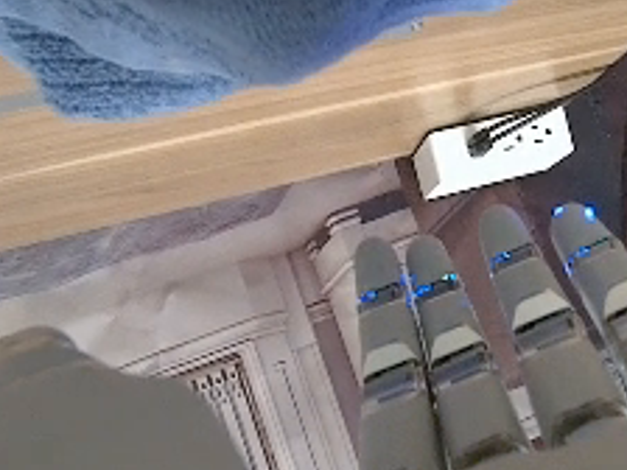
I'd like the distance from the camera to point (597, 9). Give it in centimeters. 40.9cm
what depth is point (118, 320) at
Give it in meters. 0.596m
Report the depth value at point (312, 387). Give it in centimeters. 59.6cm
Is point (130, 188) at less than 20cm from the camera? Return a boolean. false
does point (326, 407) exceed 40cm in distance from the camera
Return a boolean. true
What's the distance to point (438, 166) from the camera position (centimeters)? 58.0cm
